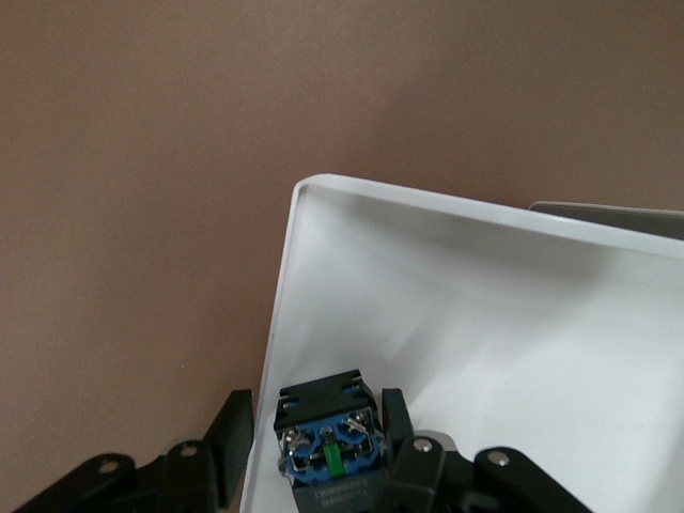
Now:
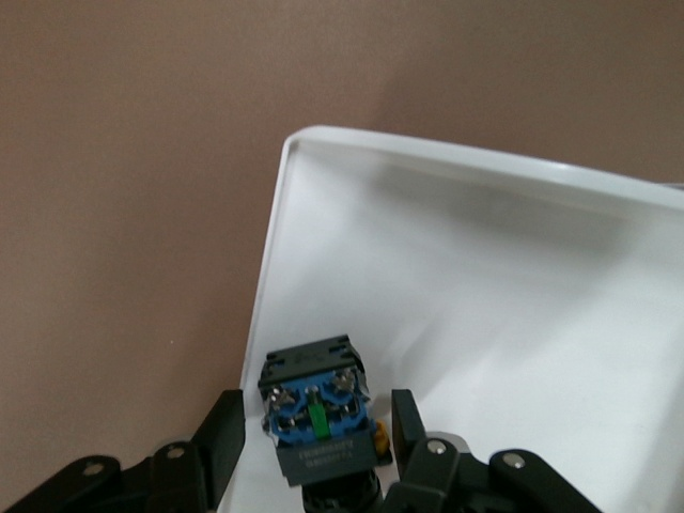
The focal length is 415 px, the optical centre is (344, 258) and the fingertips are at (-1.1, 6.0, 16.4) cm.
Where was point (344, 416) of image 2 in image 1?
[358, 455]
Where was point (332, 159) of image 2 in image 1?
[339, 200]
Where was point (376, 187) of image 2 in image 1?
[379, 225]
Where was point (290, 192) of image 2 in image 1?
[300, 232]
